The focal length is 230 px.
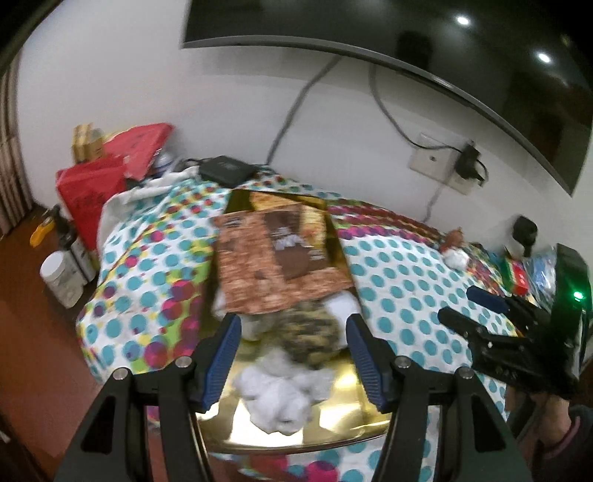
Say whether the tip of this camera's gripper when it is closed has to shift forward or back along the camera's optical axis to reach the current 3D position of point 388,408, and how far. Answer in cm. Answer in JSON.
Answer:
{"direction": "back", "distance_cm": 6.9}

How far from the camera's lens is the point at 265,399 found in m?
0.151

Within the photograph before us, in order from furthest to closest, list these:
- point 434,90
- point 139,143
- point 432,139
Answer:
point 139,143, point 432,139, point 434,90

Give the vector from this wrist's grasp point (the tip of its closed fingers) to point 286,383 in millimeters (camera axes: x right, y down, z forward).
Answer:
(-5, 72, 38)

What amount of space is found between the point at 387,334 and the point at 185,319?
24.5 centimetres

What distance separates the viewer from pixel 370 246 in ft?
1.272

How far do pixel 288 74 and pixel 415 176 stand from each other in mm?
354

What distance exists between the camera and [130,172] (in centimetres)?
40.0

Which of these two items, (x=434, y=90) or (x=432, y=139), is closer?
(x=434, y=90)

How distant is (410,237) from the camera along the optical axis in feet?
1.426

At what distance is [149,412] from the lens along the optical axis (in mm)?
147

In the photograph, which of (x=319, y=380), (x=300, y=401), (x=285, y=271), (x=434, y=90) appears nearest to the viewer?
(x=300, y=401)

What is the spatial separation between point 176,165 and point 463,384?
0.640 metres

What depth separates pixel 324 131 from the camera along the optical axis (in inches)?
16.92

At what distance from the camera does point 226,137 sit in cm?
48.2

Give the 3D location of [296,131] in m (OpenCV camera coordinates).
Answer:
(0.009, -0.272, 0.444)

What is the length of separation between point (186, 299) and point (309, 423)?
7.65 inches

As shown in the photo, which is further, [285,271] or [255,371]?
[285,271]

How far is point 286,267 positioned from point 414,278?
255mm

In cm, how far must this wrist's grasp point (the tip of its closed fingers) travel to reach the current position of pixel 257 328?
8.6

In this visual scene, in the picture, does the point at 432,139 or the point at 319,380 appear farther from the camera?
the point at 432,139

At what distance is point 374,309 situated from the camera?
11.37 inches

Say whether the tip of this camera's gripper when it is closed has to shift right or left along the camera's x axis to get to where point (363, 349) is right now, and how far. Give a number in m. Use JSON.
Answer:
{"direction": "right", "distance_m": 0.032}

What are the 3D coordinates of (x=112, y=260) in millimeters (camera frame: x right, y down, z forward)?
(-290, 7, 282)

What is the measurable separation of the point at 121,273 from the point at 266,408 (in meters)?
0.260

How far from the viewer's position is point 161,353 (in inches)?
7.65

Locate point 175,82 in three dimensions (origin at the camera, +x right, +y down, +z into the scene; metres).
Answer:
(-0.296, -0.438, 0.393)
